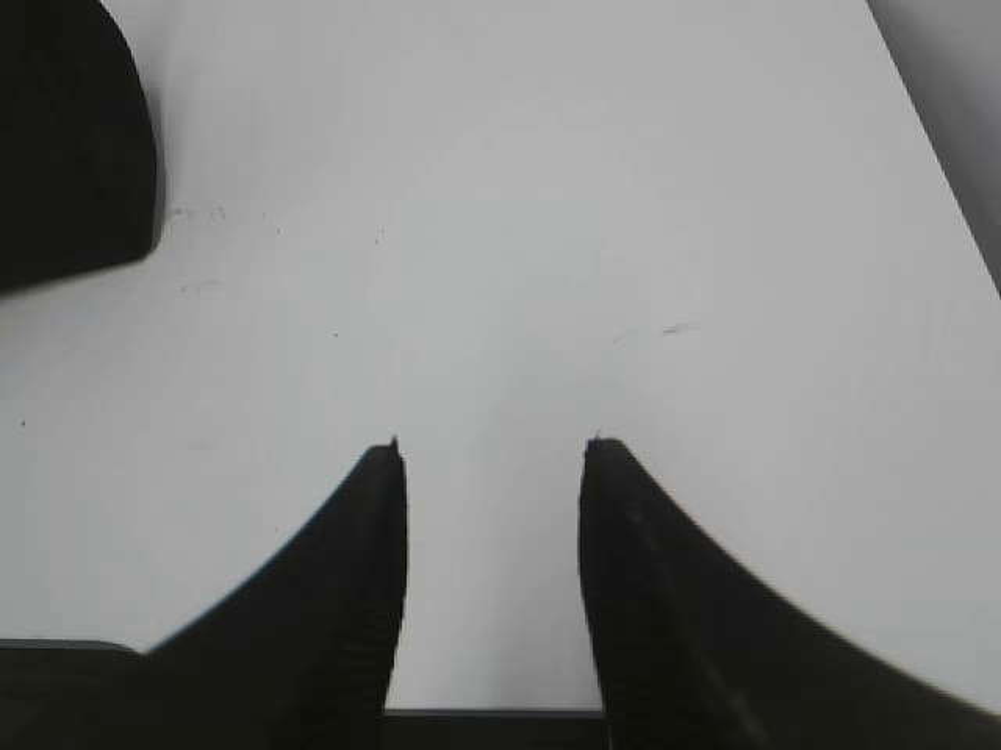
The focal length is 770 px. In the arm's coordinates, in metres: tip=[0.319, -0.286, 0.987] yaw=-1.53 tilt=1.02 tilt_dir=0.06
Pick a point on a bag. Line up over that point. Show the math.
Bag: at (63, 141)
Where the gripper would land: (502, 721)
Error right in the picture: about -0.199 m
Error up in the picture: about 0.234 m
Picture right, in the arm's axes = (cos(yaw), sin(yaw)) = (cos(-1.53), sin(-1.53)) = (0.041, -0.999)
Picture up, in the arm's axes = (-sin(yaw), cos(yaw)) = (0.999, 0.041)
Move = error right * picture right + error up * picture up = -0.199 * (0.041, -0.999) + 0.234 * (0.999, 0.041) = (0.226, 0.208) m
New position = tip + move = (0.319, -0.286) + (0.226, 0.208) = (0.545, -0.078) m
Length of the move = sqrt(0.226^2 + 0.208^2) = 0.307 m
Already lined up (within 0.02 m)? 0.307 >= 0.02, so no
